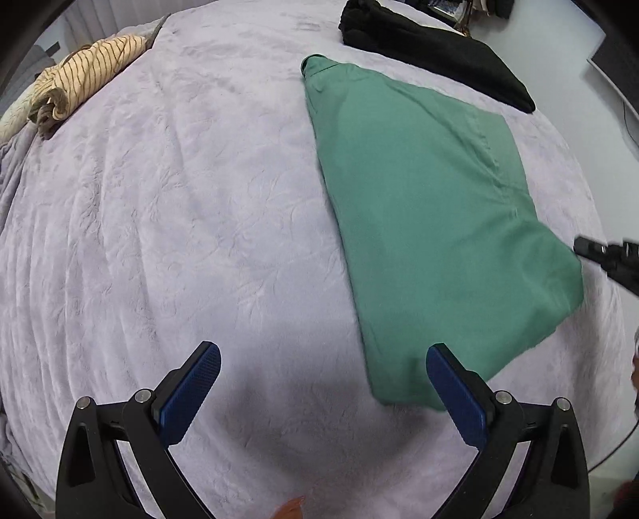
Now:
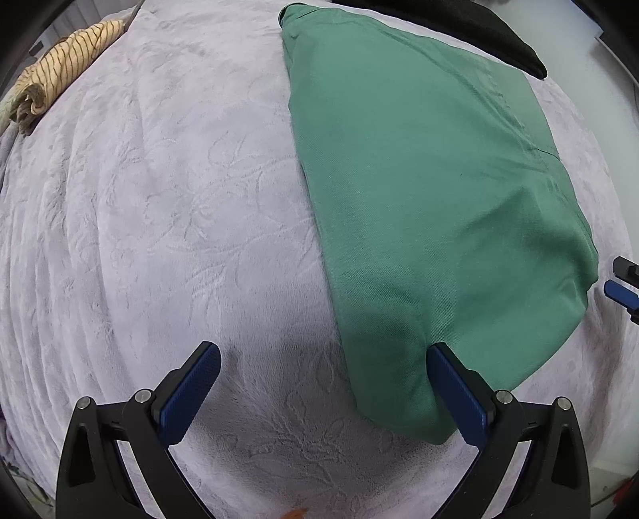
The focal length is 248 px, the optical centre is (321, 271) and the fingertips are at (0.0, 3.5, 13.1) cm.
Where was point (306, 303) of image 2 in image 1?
[330, 310]
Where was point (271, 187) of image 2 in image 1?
[301, 220]
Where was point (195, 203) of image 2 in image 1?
[237, 229]
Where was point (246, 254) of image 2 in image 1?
[282, 272]
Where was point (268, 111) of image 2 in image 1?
[297, 155]
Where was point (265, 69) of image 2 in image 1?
[292, 115]
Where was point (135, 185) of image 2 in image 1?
[179, 207]
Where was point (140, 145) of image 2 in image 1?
[180, 171]
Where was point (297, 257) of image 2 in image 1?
[322, 276]
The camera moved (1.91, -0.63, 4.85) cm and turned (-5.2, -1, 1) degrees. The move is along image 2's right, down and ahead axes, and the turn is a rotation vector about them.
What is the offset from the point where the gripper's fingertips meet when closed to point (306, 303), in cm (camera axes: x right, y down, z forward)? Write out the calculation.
Match in image 1: (330, 310)
Lens distortion: small
With the camera's turn undone = (330, 310) rotated by (5.2, 1, -1) degrees = (335, 287)
Disparity in x = 335 - 306 = 29 px
Pixels from centre = 335 - 321 = 14 px
Depth = (focal length * move right - pixels from centre * move ahead) / disparity = (248 * 1.91 - 14 * 4.85) / 29 = (473.68 - 67.9) / 29 = 405.78 / 29 = 14.0 cm
Right of the camera = (x - centre x) * depth / focal length = (306 - 321) * 14.0 / 248 = -0.8 cm
Down from the camera = (y - centre y) * depth / focal length = (303 - 271) * 14.0 / 248 = 1.8 cm
Offset = (right, down, depth) - fingertips = (-0.8, 1.8, 14.0) - (0.0, 3.5, 13.1) = (-0.8, -1.7, 0.9) cm
Between the fingers? maybe
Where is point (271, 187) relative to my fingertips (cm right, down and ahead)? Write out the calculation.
Match in image 1: (301, 220)
Lens distortion: too large to triangulate
Depth by eye ~ 14.9 cm
Right of the camera ~ -3.2 cm
Down from the camera ~ -5.4 cm
Offset = (right, down, depth) - fingertips = (-3.2, -5.4, 14.9) - (0.0, 3.5, 13.1) = (-3.2, -8.9, 1.8) cm
Between the fingers? no
